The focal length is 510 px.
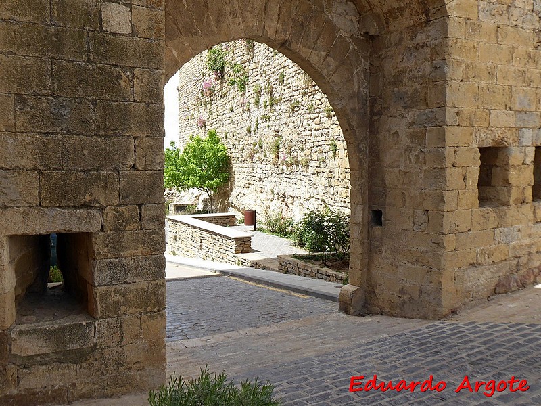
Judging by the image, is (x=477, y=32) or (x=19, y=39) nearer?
(x=19, y=39)

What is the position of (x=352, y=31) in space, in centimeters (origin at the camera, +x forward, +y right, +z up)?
(632, 103, 214)

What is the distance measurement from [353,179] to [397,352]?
256 centimetres

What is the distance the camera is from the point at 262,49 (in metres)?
16.6

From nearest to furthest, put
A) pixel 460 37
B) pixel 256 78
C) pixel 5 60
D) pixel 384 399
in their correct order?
pixel 5 60 < pixel 384 399 < pixel 460 37 < pixel 256 78

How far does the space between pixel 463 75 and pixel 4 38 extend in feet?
15.3

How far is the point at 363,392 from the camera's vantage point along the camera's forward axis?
3.84 m

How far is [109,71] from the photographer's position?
341cm

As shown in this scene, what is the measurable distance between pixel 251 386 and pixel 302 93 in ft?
36.9

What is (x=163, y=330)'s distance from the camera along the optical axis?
12.0 ft

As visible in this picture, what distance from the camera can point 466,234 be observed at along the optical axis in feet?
19.4

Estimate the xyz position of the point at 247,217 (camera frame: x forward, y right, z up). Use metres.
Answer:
(17.52, -0.81, -0.50)

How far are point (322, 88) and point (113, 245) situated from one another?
3.80 meters

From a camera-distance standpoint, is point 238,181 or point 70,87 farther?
point 238,181

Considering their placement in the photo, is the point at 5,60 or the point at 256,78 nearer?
the point at 5,60

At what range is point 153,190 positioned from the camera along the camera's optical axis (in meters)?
3.57

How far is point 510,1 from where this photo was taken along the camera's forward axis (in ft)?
20.1

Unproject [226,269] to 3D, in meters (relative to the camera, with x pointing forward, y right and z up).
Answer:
(11.04, -0.97, -1.45)

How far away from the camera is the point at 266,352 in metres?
5.04

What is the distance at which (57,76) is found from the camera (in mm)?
3254

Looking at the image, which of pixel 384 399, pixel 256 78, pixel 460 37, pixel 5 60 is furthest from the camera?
pixel 256 78

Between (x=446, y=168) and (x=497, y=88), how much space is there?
1303mm

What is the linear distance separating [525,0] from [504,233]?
2874 mm
